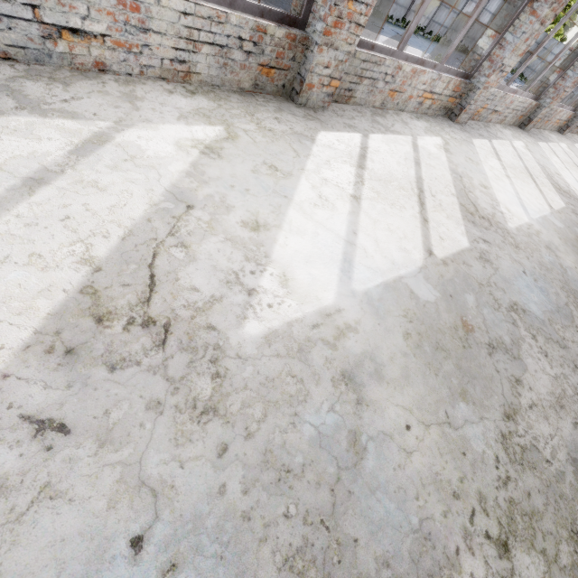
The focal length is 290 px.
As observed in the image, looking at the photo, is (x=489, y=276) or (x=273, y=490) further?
(x=489, y=276)

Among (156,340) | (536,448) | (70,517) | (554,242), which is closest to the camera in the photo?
(70,517)

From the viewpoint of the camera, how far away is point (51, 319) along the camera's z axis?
4.77 ft

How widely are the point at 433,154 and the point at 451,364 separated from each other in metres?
3.95

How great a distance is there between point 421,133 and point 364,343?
15.8 feet

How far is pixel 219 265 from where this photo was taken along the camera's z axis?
2004mm

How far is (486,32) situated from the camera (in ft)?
18.3

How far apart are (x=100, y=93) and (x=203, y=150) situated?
39.7 inches

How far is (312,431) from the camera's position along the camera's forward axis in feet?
5.29

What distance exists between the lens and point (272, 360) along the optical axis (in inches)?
69.2

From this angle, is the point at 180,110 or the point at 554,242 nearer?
the point at 180,110

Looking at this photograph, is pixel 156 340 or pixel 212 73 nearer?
pixel 156 340

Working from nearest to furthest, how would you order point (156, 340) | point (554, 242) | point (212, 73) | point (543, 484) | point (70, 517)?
point (70, 517), point (156, 340), point (543, 484), point (212, 73), point (554, 242)

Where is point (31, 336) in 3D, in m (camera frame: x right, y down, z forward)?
(-1.23, 0.23, 1.38)

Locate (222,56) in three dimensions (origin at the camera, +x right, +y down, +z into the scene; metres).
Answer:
(-0.72, -2.53, 3.14)

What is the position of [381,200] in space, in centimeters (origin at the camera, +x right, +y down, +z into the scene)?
(107, -103, 333)

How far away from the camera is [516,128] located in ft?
28.4

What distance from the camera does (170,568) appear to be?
3.70 ft

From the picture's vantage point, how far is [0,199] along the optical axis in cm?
170

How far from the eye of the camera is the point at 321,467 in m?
1.53

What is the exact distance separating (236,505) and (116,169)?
2.30 m

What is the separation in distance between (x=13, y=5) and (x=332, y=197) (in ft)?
9.45

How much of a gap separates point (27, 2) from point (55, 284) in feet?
7.63
